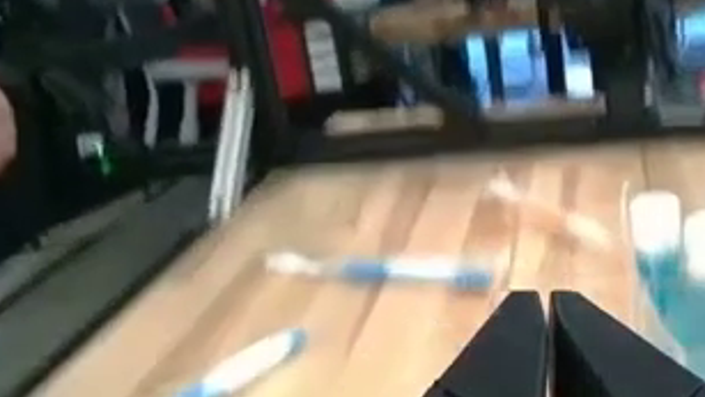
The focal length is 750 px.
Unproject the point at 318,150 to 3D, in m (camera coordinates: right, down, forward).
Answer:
(-0.032, -0.050, 0.798)

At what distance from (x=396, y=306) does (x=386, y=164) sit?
295 millimetres

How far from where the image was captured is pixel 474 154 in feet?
2.422

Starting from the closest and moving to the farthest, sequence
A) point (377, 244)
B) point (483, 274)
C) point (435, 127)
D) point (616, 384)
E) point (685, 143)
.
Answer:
point (616, 384) → point (483, 274) → point (377, 244) → point (685, 143) → point (435, 127)

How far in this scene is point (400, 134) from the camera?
77.3 centimetres

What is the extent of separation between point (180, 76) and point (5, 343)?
180.9 centimetres

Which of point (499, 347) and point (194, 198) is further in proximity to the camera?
point (194, 198)

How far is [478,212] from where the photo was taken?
1.975ft

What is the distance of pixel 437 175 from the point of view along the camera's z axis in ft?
2.310

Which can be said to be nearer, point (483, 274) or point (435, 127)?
point (483, 274)

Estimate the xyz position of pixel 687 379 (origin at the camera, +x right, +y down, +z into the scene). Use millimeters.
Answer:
(34, 18, 71)

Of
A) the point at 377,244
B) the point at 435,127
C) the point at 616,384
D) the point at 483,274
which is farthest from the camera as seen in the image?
the point at 435,127

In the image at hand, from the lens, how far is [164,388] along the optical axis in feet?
1.496

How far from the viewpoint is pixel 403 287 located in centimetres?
50.9

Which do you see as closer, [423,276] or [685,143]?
[423,276]

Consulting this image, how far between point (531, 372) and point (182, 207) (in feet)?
2.301

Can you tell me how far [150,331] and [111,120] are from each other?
0.453m

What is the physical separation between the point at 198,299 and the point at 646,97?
436 mm

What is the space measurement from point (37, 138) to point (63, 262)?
0.799 ft

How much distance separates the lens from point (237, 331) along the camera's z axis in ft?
1.640

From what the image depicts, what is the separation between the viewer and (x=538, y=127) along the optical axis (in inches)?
28.07

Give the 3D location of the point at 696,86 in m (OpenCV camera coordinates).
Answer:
(0.330, -0.109, 0.676)

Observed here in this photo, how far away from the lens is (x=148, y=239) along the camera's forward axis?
0.692 m
